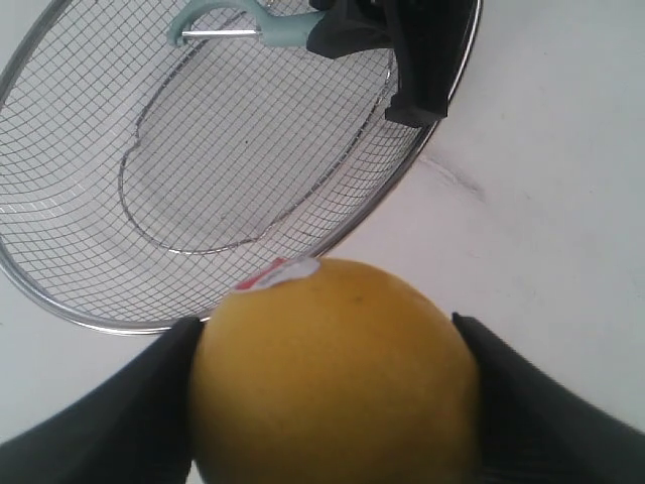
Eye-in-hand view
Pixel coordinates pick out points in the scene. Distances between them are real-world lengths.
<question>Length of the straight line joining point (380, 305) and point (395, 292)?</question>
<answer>0.6 centimetres</answer>
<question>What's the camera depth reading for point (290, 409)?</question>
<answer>8.1 centimetres</answer>
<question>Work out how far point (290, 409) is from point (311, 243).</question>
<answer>18.7 centimetres</answer>
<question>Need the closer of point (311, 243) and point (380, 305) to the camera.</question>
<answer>point (380, 305)</answer>
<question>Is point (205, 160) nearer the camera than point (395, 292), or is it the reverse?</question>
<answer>point (395, 292)</answer>
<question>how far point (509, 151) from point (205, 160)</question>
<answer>19.2 centimetres</answer>
